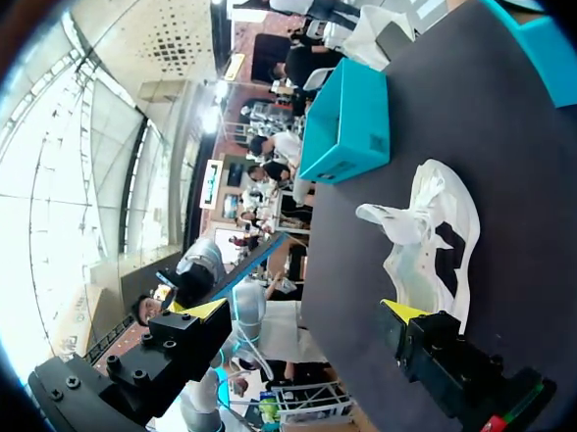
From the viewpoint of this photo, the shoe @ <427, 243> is 8.2 inches away.
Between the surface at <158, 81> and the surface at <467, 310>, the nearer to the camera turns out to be the surface at <467, 310>.
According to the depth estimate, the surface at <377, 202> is 19.1 inches from the camera.
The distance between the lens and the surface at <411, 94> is 14.1 inches.
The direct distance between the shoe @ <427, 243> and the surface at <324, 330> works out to 23.8 inches.
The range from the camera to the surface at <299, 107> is 172.7 inches.
